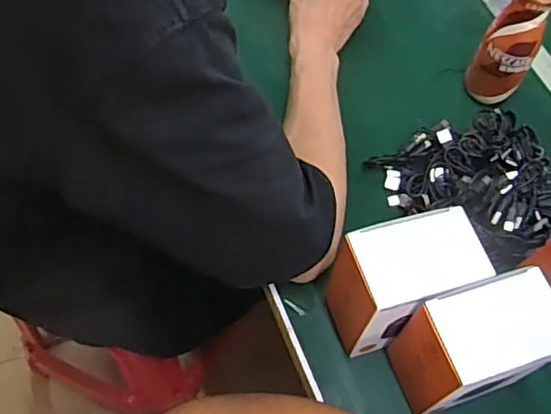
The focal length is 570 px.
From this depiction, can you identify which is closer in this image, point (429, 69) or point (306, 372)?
point (306, 372)

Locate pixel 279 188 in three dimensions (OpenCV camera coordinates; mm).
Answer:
(5, -12, 427)

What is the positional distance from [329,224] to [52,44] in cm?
23.9

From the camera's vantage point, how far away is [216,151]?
1.319ft

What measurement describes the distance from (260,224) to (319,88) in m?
0.195

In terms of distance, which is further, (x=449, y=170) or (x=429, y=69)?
(x=429, y=69)

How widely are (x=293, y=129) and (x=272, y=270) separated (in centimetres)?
13.6

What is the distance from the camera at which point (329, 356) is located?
489 mm

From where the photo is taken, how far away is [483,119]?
626mm

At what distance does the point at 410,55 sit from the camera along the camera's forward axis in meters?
0.687

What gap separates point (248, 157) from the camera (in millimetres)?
413

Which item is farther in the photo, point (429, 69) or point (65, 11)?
point (429, 69)

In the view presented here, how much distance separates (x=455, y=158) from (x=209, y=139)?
27.9 cm

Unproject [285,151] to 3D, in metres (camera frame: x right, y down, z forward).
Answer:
(0.010, -0.042, 0.443)

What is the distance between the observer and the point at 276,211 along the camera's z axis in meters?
0.432

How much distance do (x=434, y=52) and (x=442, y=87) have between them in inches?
2.04

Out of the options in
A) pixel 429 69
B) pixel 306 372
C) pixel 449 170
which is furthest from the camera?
pixel 429 69

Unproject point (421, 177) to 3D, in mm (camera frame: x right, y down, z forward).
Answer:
(147, -28, 564)

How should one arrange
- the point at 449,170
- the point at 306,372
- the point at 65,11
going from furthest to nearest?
the point at 449,170 > the point at 306,372 > the point at 65,11

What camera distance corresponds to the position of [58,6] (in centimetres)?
35.2

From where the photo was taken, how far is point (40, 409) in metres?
1.132

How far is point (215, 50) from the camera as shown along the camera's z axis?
37.5 cm

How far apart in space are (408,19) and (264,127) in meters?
0.383
